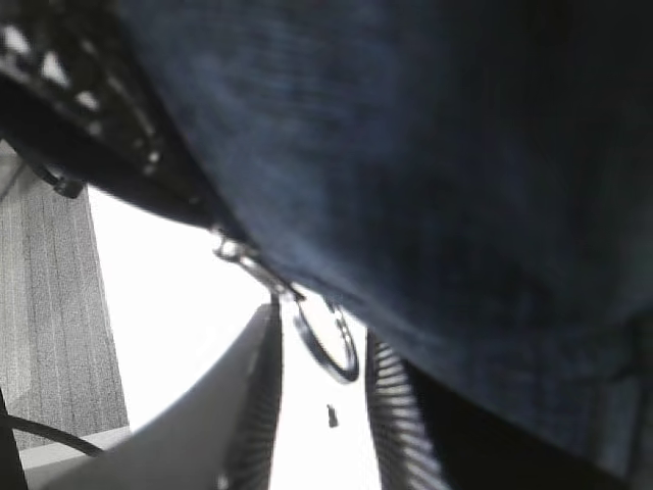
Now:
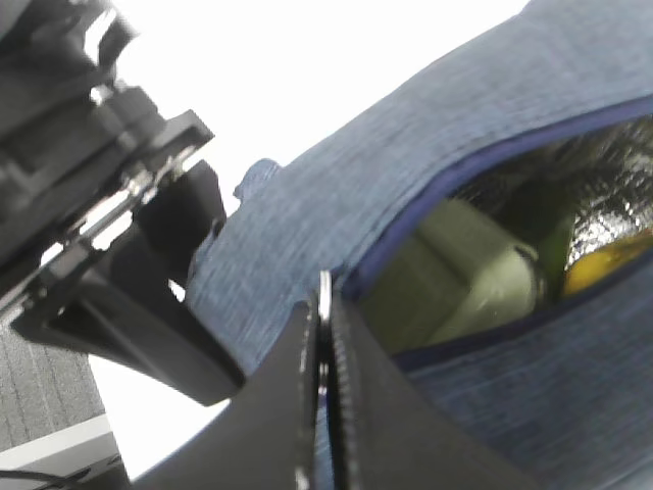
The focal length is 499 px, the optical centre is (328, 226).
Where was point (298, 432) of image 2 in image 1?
on the gripper
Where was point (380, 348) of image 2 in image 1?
on the gripper
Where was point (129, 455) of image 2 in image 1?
[131, 393]
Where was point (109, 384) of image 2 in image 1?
[119, 287]
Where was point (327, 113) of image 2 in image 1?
out of view
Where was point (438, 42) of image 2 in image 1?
out of view
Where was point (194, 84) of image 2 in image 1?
out of view
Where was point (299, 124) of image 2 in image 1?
out of view
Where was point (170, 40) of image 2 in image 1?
out of view
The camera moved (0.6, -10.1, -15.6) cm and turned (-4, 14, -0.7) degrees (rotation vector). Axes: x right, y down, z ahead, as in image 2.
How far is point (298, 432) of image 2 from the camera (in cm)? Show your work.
Match in image 1: it moves with the camera, so can't triangulate
Depth: about 6.8 cm
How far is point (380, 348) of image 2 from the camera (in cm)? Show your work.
Match in image 1: it moves with the camera, so can't triangulate
Depth: about 9.3 cm
